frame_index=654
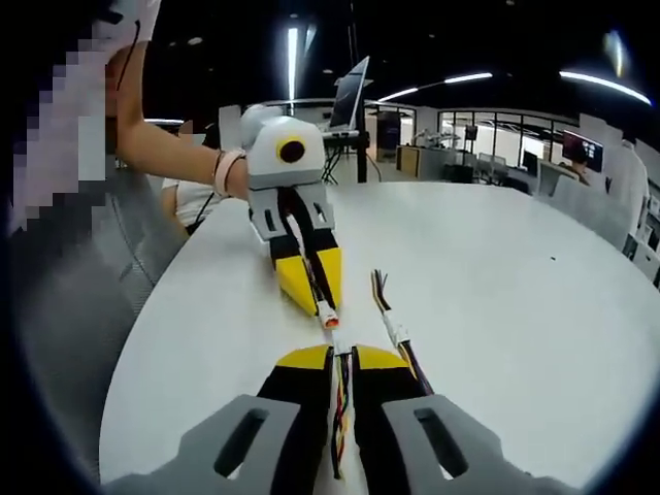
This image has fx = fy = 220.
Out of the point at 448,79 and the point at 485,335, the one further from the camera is the point at 448,79.
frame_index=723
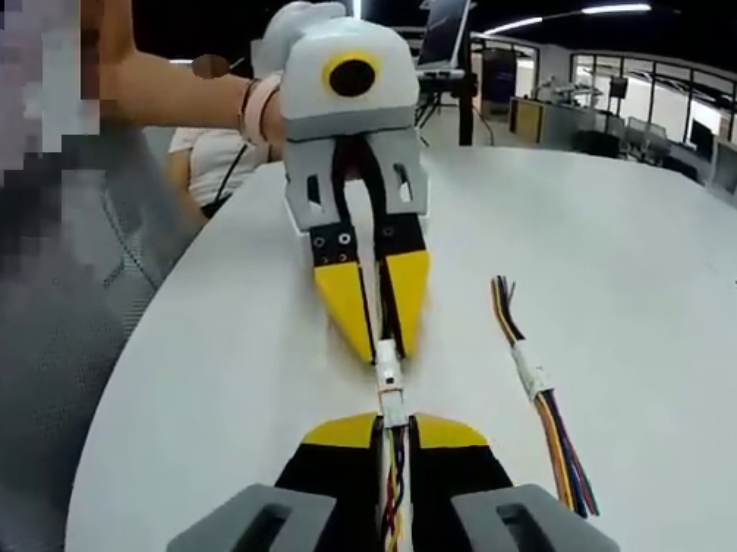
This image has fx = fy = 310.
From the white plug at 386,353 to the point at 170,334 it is 15.4cm.
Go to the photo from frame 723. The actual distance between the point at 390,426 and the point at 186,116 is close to 30.6cm.
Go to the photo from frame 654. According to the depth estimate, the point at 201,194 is 72.4cm from the camera.
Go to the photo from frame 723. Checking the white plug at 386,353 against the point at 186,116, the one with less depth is the white plug at 386,353.
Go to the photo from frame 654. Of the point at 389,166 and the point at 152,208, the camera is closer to the point at 152,208.
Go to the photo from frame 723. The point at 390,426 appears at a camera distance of 12.2cm.
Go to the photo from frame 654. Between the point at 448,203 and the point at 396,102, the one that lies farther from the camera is the point at 396,102.
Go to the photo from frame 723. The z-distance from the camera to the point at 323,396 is 14.1cm.
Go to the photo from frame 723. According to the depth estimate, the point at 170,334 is 18.2cm from the camera.
